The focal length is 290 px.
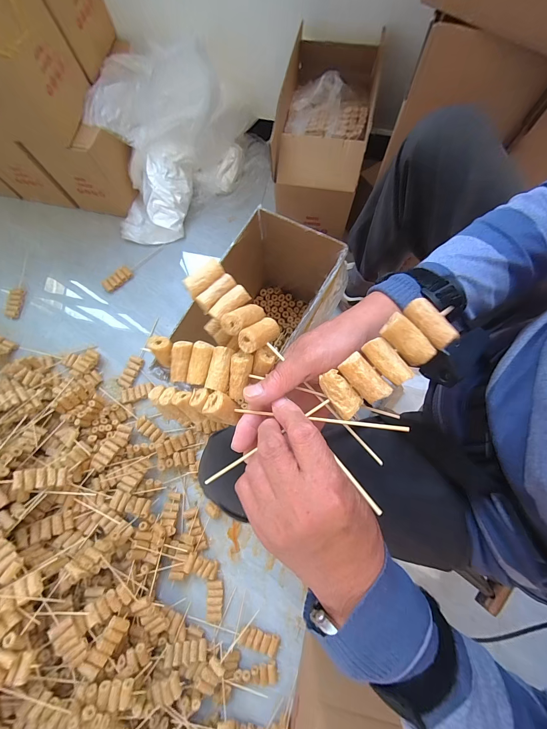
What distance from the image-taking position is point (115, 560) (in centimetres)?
67.8

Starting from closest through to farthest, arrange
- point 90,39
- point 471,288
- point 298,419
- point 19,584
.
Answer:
point 298,419 → point 471,288 → point 19,584 → point 90,39

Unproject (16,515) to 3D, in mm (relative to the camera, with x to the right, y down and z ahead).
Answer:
(-506, 299, 570)

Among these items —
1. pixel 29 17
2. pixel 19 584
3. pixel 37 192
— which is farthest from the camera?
pixel 37 192

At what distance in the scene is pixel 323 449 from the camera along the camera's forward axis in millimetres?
192

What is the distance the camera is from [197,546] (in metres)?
0.708

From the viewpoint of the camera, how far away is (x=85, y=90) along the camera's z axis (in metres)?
0.707

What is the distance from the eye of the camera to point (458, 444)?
32.4 cm

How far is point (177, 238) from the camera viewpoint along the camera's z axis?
2.985 feet

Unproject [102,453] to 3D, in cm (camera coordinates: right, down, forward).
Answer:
(-42.5, 22.1, 71.6)

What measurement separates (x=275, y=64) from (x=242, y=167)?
0.266 metres

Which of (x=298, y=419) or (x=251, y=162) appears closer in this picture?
(x=298, y=419)

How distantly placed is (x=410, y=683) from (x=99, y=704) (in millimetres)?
657

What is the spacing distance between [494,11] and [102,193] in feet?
3.011

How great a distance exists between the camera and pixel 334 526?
175mm

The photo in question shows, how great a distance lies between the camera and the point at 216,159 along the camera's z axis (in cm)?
89.2

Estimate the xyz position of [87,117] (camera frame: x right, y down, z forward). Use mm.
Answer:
(-457, -609, 711)

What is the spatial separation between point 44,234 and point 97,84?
464mm

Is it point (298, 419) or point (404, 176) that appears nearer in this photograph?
point (298, 419)

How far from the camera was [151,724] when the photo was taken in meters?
0.587

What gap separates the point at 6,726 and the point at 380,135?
5.236ft

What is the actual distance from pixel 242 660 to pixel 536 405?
32.83 inches
